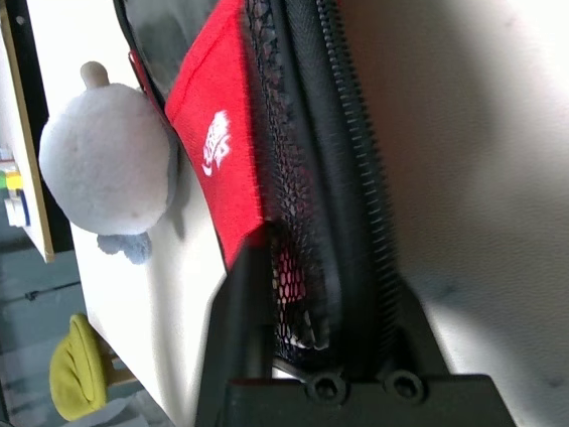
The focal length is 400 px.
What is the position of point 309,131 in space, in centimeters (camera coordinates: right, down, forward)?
(0.6, -1.9, 9.1)

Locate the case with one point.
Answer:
(216, 121)

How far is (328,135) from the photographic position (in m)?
0.09

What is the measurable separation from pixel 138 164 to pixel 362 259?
22.0 cm

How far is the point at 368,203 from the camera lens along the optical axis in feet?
0.28

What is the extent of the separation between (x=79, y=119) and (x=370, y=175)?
232 millimetres

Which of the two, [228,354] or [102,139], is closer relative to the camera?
[228,354]

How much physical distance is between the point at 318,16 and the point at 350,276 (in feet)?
0.20

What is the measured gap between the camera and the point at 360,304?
8.4 cm

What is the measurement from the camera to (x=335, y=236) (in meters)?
0.09

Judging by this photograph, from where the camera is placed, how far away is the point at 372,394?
6.4 cm

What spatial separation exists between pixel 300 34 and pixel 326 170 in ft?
0.12

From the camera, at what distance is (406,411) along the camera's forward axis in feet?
0.20

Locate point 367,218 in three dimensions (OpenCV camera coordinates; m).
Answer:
(0.018, 0.001, 0.085)

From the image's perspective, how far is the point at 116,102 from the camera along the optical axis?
0.27 m

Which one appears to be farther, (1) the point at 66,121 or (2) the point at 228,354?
(1) the point at 66,121

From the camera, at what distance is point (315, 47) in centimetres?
9.3

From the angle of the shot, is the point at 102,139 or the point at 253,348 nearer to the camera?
the point at 253,348
